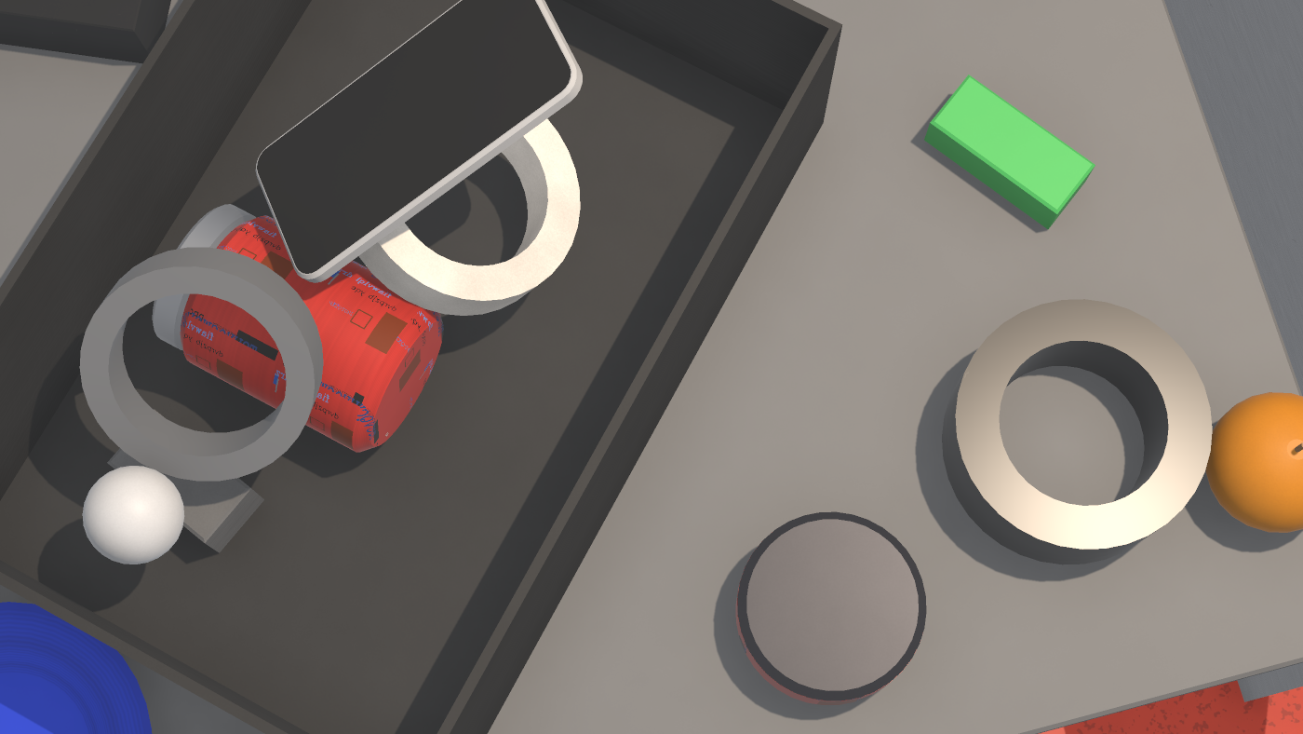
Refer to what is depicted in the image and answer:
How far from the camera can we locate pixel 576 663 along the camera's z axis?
92.2cm

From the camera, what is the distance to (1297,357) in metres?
1.25

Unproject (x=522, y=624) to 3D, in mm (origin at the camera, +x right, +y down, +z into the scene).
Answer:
(-55, 109, 844)

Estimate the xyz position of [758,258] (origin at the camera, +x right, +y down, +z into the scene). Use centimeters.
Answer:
(5.2, -5.3, 96.8)

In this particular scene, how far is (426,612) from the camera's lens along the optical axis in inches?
36.46

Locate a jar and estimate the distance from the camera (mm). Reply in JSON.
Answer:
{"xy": [350, 321], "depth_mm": 881}

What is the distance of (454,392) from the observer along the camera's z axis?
0.95 m

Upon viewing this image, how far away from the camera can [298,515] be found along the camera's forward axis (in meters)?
0.94

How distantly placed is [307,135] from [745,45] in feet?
0.68

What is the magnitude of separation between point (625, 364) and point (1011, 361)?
7.16 inches

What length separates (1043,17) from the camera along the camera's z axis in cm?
99.6

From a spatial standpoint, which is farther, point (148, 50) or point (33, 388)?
point (148, 50)

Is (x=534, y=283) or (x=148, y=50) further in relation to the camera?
(x=148, y=50)

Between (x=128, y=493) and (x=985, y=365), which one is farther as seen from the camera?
(x=985, y=365)

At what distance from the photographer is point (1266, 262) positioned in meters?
1.26

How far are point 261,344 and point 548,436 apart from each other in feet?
0.48

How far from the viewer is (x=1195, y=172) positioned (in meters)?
0.97

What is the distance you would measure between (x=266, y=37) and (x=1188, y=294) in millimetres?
463
